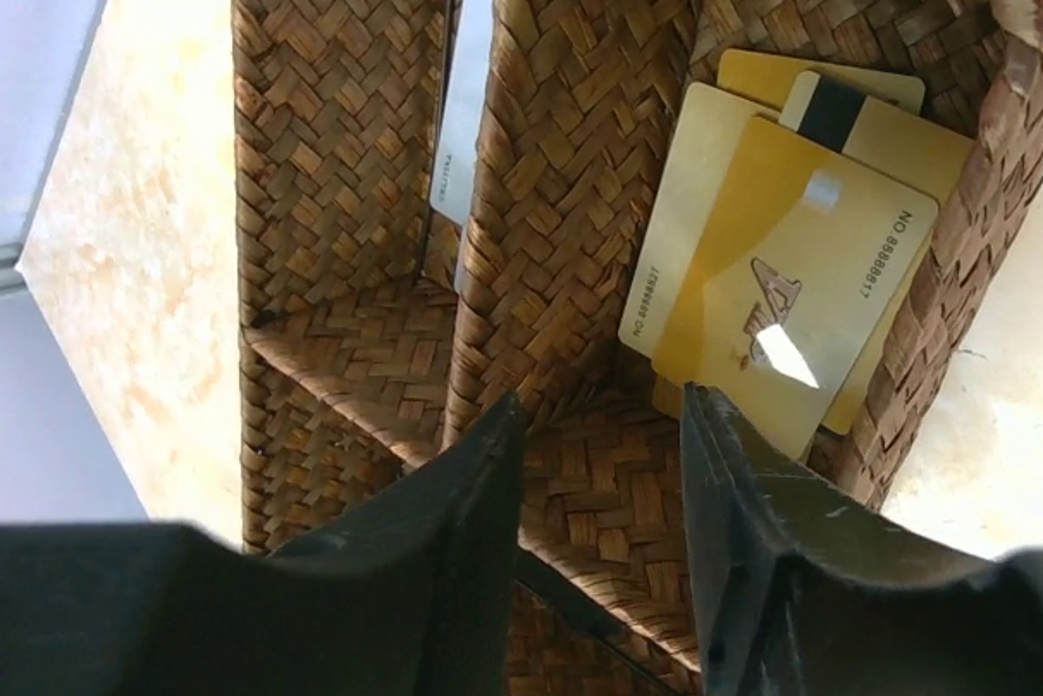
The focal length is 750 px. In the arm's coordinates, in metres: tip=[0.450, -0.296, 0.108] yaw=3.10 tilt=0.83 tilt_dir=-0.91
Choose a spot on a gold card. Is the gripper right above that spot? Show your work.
Gold card: pixel (816, 231)
Spot straight below the gripper: (768, 317)
Error right in the picture ≈ 0.013 m
Error up in the picture ≈ 0.026 m
Picture right, in the arm's axes = (cos(yaw), sin(yaw)) = (cos(3.10), sin(3.10)) = (-0.999, 0.042)
Picture up, in the arm's axes = (-sin(yaw), cos(yaw)) = (-0.042, -0.999)
Move = error right × picture right + error up × picture up = 0.013 × (-0.999, 0.042) + 0.026 × (-0.042, -0.999) = (-0.014, -0.025) m
New position = tip + move = (0.450, -0.296) + (-0.014, -0.025) = (0.436, -0.321) m
Distance to move = √((-0.014)² + (-0.025)²) = 0.029 m
Lined up (within 0.02 m)? 0.029 ≥ 0.02, so no
